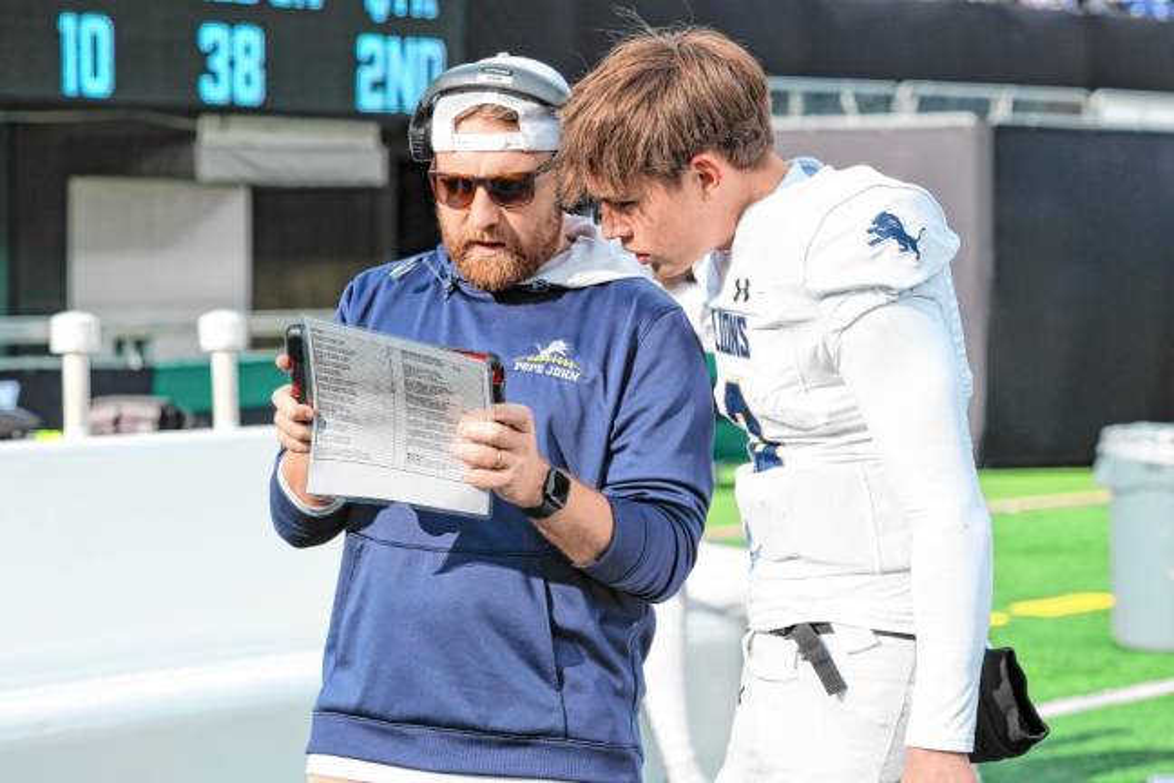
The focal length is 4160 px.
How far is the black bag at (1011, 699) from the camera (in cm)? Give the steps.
Endpoints: (1008, 646), (994, 762)
Actual size ~ 13.9 cm
Size in pixels = sqrt((1008 - 994)**2 + (762 - 646)**2) = 117 px
Depth = focal length * actual size / size in pixels = 4160 * 13.9 / 117 = 494.2 cm
